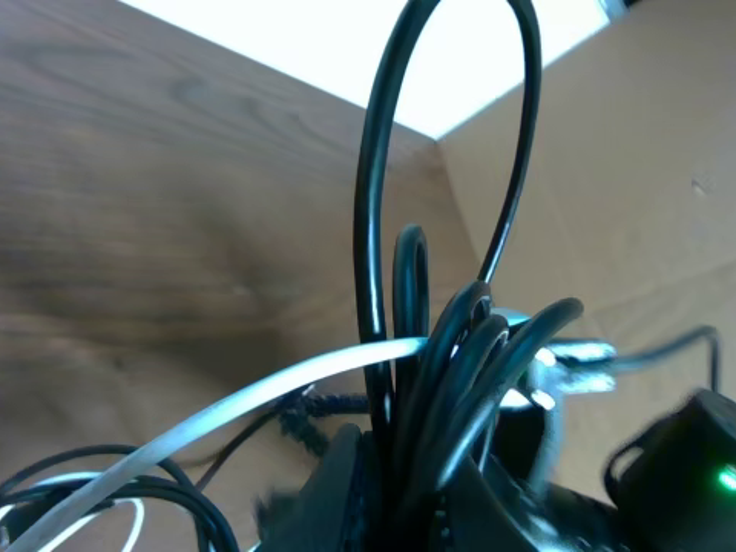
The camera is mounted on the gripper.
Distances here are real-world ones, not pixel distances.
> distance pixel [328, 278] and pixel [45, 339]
29.3 centimeters
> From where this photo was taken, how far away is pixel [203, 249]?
46.2 centimeters
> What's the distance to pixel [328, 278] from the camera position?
57.7 centimeters
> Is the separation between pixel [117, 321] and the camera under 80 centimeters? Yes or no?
Yes
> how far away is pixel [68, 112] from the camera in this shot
41.4 centimeters
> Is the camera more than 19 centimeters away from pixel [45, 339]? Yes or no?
Yes
